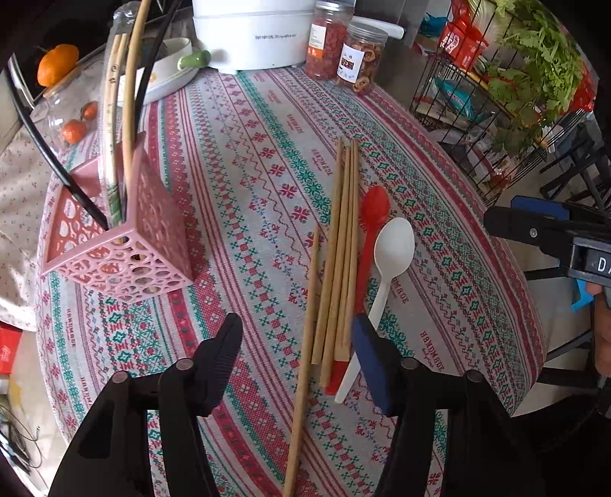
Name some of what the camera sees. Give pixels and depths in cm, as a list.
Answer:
- white spoon (393, 245): 19.0 cm
- red spoon (372, 214): 20.8 cm
- pink holder (126, 245): 9.6 cm

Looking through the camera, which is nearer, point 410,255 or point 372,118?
point 410,255

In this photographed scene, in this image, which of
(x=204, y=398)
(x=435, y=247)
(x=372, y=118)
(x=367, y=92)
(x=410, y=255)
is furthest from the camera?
(x=367, y=92)

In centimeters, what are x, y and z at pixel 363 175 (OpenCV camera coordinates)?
(7.0, -8.8, 23.3)

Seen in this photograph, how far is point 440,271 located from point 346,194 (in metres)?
0.119

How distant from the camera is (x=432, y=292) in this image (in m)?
0.188

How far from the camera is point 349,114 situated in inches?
10.81

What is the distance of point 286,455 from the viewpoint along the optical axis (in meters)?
0.133

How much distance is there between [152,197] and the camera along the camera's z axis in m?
0.118

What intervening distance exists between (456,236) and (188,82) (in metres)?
0.461

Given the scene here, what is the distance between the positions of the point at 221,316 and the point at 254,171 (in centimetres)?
14.3

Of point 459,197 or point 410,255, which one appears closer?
point 410,255

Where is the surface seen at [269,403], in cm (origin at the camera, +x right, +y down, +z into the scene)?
(-2.2, 10.8, 14.9)

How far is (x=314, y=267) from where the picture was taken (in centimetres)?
18.8

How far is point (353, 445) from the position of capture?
0.136 metres

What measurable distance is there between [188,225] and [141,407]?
0.553ft

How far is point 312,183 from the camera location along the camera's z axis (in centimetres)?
22.2

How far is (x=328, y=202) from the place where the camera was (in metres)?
0.216
